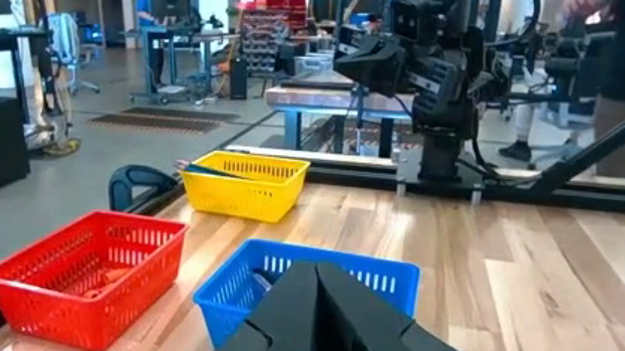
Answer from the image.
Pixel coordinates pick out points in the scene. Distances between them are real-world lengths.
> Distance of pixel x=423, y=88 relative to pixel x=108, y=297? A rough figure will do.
0.42 m.
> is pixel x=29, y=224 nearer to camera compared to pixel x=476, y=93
No.
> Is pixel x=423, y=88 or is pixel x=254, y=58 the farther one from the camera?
Pixel x=254, y=58.
